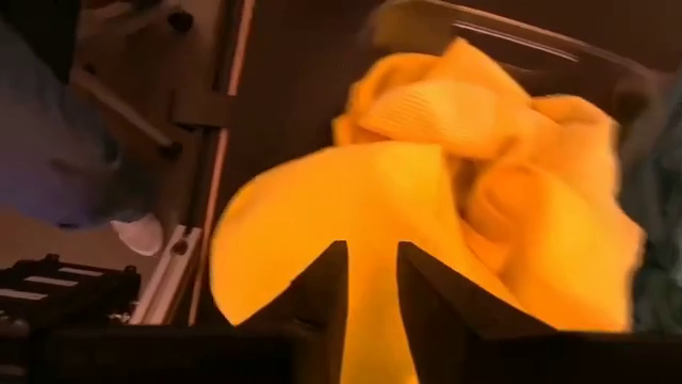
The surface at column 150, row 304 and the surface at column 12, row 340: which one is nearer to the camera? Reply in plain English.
When the surface at column 150, row 304 and the surface at column 12, row 340 are compared by distance to the camera, the closer is the surface at column 150, row 304.
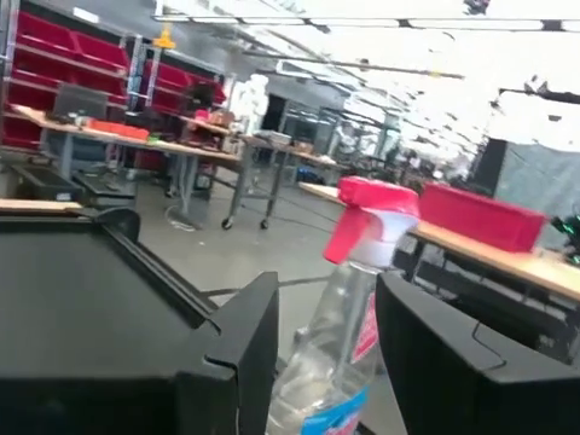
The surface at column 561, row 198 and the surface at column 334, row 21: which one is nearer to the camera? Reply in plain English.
When the surface at column 561, row 198 and the surface at column 334, row 21 are compared by distance to the camera, the closer is the surface at column 561, row 198.
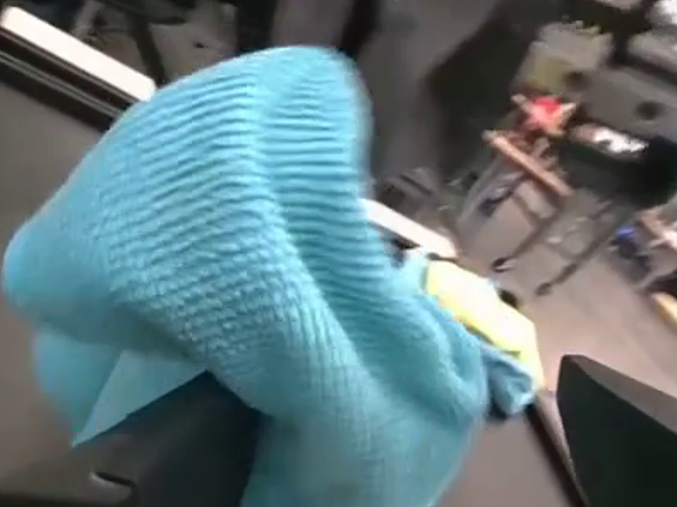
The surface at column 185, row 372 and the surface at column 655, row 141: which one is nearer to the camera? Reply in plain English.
When the surface at column 185, row 372 and the surface at column 655, row 141 are compared by distance to the camera, the closer is the surface at column 185, row 372.
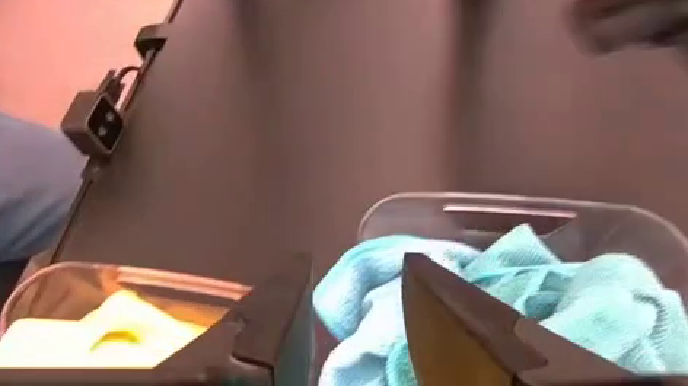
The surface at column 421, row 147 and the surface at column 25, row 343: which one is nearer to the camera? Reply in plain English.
When the surface at column 421, row 147 and the surface at column 25, row 343 are compared by distance to the camera, the closer is the surface at column 25, row 343.
